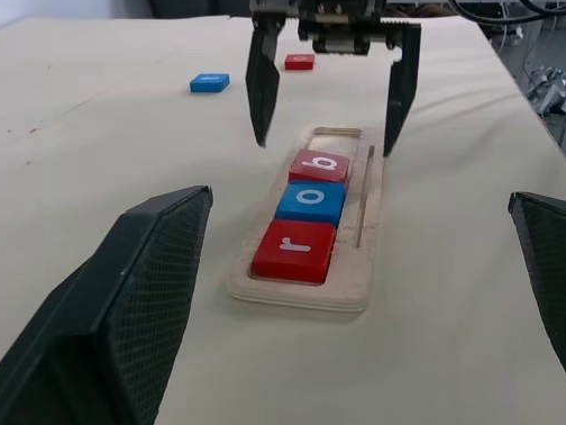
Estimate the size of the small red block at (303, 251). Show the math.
Actual size ≈ 3.0 cm
Endpoints: (259, 247), (331, 255)
Apparent size = √((331 − 259)² + (255 − 247)²) = 72 px
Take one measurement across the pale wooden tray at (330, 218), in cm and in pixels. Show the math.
Actual size ≈ 6.0 cm
Endpoints: (260, 209), (378, 225)
Apparent size = √((378 − 260)² + (225 − 209)²) = 119 px
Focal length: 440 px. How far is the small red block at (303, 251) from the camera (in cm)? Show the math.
Depth = focal length × actual size / apparent size = 440 × 3.0 / 72 = 18.3 cm
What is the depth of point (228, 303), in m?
0.175
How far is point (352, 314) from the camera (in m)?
0.170
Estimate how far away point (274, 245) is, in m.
0.186
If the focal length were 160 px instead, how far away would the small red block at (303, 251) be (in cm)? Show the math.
Depth = focal length × actual size / apparent size = 160 × 3.0 / 72 = 6.7 cm
